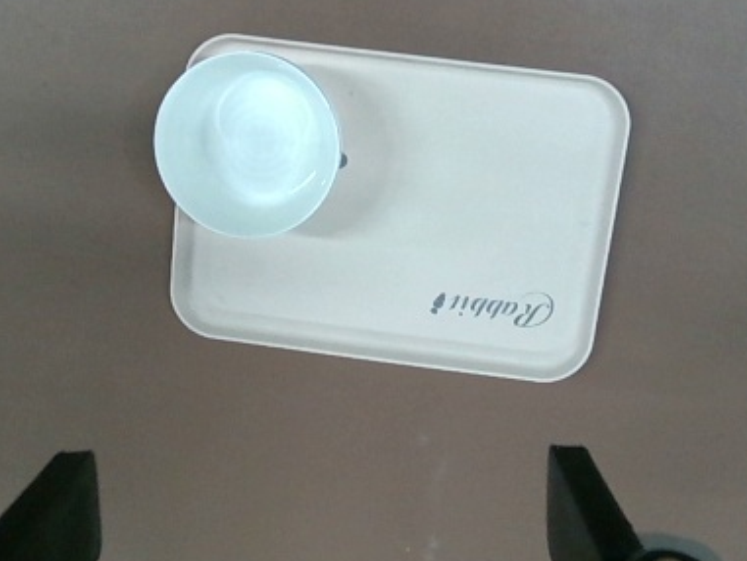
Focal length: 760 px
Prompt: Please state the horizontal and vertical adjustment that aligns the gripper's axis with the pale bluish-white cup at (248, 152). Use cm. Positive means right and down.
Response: -7.8, -4.6

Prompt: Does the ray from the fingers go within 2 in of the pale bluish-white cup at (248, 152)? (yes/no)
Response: No.

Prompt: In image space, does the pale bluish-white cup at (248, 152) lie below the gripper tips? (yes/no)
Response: No.

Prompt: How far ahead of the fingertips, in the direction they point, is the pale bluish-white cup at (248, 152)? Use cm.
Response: 36.7

